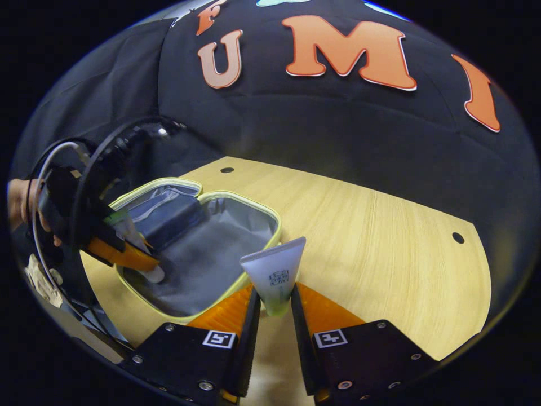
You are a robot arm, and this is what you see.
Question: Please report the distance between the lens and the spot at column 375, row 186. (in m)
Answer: 0.544

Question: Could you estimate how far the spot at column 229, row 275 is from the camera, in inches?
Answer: 10.9

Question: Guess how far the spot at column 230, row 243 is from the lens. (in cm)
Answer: 34.2

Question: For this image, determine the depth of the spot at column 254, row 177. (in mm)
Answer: 622

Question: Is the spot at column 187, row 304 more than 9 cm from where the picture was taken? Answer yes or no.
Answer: Yes.

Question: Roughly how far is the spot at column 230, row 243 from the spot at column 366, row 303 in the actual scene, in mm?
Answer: 284

